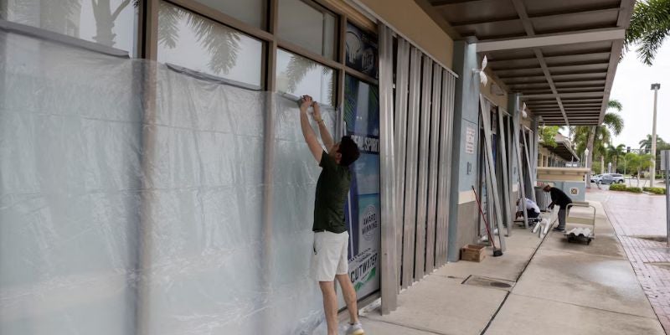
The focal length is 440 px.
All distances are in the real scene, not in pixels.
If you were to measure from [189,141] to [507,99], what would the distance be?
10.8m

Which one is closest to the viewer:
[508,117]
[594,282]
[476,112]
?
[594,282]

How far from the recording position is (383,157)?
4.54 m

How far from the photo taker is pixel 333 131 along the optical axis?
4.08 meters

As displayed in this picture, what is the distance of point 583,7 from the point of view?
234 inches

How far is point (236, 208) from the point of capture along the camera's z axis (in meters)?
2.99

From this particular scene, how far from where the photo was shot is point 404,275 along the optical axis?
5.34 metres

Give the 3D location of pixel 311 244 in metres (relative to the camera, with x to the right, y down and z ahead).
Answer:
(-0.20, 0.66, 3.82)

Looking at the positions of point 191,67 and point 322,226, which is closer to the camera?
point 191,67

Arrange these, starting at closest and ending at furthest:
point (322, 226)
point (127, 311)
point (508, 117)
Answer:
point (127, 311), point (322, 226), point (508, 117)

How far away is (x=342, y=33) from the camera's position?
4.24 meters

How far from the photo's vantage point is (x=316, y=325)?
3.88 meters

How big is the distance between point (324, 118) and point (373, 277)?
2.04 meters

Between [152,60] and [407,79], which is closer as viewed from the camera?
[152,60]

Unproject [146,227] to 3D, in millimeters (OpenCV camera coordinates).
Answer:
(-1002, 319, 2369)

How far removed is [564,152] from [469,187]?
40.2 meters

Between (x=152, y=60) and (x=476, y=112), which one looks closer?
(x=152, y=60)

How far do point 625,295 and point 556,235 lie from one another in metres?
5.05

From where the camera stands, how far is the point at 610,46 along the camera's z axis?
24.6 ft

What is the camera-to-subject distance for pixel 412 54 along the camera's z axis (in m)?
5.37

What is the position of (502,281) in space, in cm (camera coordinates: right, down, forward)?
(228, 156, 607)

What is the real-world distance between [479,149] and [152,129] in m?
7.71

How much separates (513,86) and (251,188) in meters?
9.86
